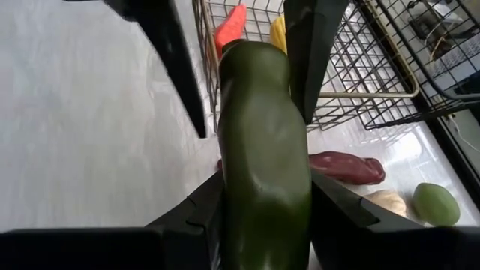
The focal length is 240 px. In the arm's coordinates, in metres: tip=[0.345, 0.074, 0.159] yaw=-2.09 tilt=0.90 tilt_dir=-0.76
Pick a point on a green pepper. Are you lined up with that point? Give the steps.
Green pepper: pixel (262, 131)
Where the gripper would land if lowered vertically: (263, 177)
Error right in the image ≈ -0.012 m
Error up in the image ≈ 0.005 m
Image right, in the arm's axes = (cos(yaw), sin(yaw)) = (cos(-2.09), sin(-2.09)) = (-0.496, -0.868)
Image up, in the arm's axes = (-sin(yaw), cos(yaw)) = (0.868, -0.496)
Move = error right * image right + error up * image up = -0.012 * (-0.496, -0.868) + 0.005 * (0.868, -0.496) = (0.010, 0.008) m
Goal = tip + move = (0.345, 0.074) + (0.010, 0.008) = (0.355, 0.082) m
Length of the move = sqrt(0.010^2 + 0.008^2) = 0.013 m
Lined up (within 0.02 m)? 0.013 < 0.02, so yes
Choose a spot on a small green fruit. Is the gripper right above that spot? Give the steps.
Small green fruit: pixel (436, 205)
Where the gripper would land if lowered vertically: (263, 177)
Error right in the image ≈ 0.299 m
Error up in the image ≈ 0.037 m, after correcting for the viewing angle (in raw pixels, the point is below the landing spot)
Image right, in the arm's axes = (cos(yaw), sin(yaw)) = (cos(-2.09), sin(-2.09)) = (-0.496, -0.868)
Image up, in the arm's axes = (-sin(yaw), cos(yaw)) = (0.868, -0.496)
Move = error right * image right + error up * image up = 0.299 * (-0.496, -0.868) + 0.037 * (0.868, -0.496) = (-0.116, -0.278) m
Goal = tip + move = (0.345, 0.074) + (-0.116, -0.278) = (0.229, -0.204) m
Length of the move = sqrt((-0.116)^2 + (-0.278)^2) = 0.301 m
Lined up (within 0.02 m)? 0.301 >= 0.02, so no
